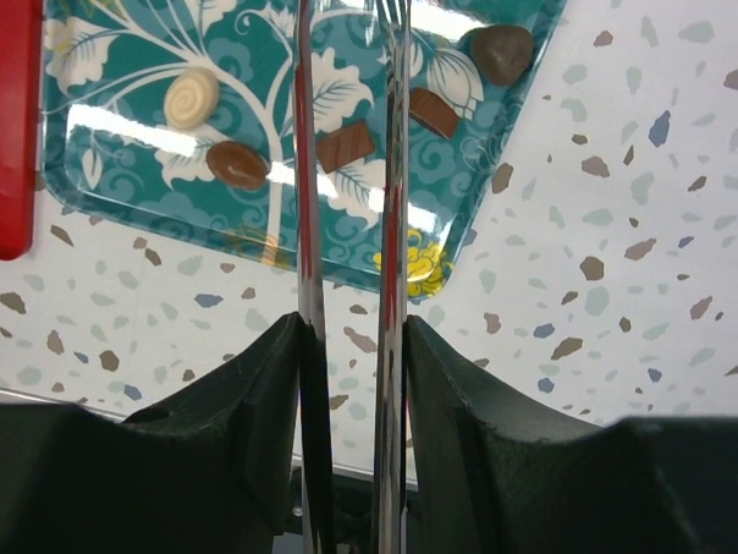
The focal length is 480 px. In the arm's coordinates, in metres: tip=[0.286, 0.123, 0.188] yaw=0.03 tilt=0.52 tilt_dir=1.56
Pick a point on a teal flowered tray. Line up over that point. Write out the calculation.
Teal flowered tray: at (125, 27)
Where the gripper would land: (349, 200)
Offset right in the image: about -0.127 m
Offset up in the image: about 0.102 m
Image right, in the arm's axes = (cos(yaw), sin(yaw)) = (cos(0.03), sin(0.03)) = (1.000, 0.030)
Image up, in the arm's axes = (-sin(yaw), cos(yaw)) = (-0.030, 1.000)
Move = offset right * image right + offset up * image up = -0.127 * (1.000, 0.030) + 0.102 * (-0.030, 1.000) = (-0.130, 0.098) m
New position = tip + move = (0.286, 0.123) + (-0.130, 0.098) = (0.156, 0.221) m
Length of the move = sqrt((-0.130)^2 + 0.098^2) = 0.163 m
Lined up before moving (within 0.02 m)? 0.163 >= 0.02, so no
